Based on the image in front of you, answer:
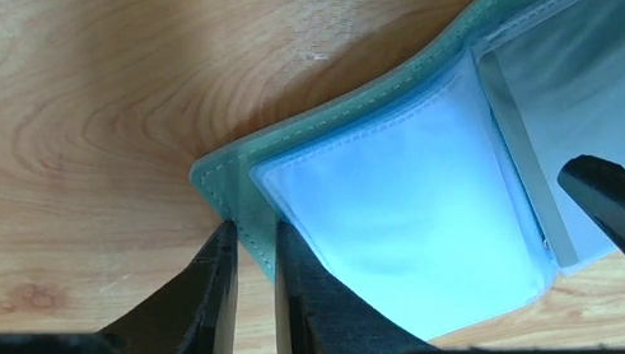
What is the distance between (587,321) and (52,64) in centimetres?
20.7

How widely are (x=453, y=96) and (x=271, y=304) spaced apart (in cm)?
8.3

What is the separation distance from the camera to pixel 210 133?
131 mm

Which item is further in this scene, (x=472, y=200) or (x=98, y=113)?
(x=472, y=200)

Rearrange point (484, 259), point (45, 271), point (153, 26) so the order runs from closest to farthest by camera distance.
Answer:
point (153, 26)
point (45, 271)
point (484, 259)

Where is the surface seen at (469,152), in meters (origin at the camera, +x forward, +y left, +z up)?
(0.143, -0.039, 0.006)

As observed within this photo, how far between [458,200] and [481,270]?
0.03 meters

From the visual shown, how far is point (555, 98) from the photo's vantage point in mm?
142

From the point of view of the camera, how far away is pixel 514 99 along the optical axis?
0.14 metres

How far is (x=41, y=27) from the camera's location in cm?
10.7

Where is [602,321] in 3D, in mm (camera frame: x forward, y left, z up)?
(222, -111, -55)

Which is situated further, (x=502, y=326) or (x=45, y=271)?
(x=502, y=326)

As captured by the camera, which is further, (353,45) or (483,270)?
(483,270)

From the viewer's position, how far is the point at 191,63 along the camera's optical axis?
12.0cm

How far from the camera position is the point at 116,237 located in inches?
5.57

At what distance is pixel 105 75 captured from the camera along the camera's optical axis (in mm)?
117

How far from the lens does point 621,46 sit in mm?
137

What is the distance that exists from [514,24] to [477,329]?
0.12 metres

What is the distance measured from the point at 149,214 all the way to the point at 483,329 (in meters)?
0.13

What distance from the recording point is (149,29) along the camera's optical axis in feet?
0.37

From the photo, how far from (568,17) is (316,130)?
63mm

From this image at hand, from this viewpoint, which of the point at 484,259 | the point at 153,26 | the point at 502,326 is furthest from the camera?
the point at 502,326

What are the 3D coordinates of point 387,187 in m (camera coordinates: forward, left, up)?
(0.143, -0.019, -0.003)
